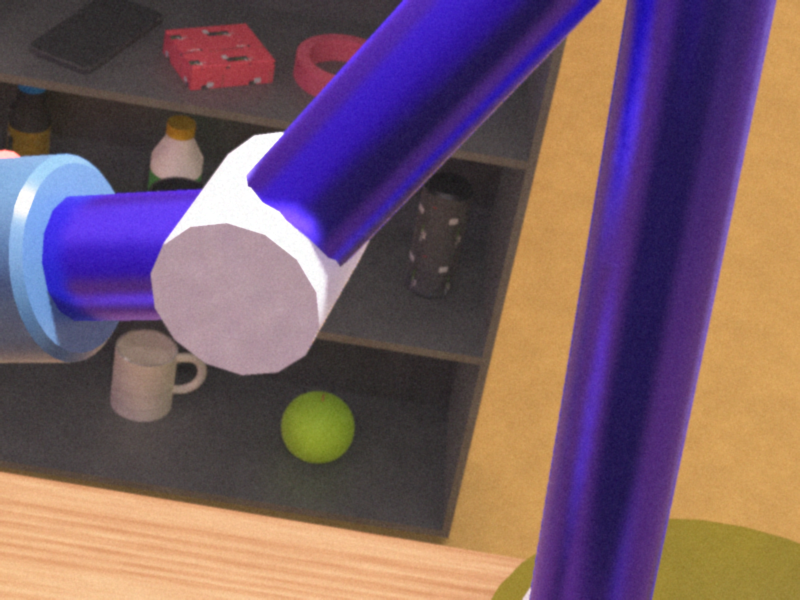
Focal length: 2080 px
The distance between the lens and point <647, 134> is 23.5 inches.
The camera sees point <784, 589> at a depth of 41.8 inches.
Between point <371, 555> and point <778, 520>, the one lying at greater depth is point <778, 520>.
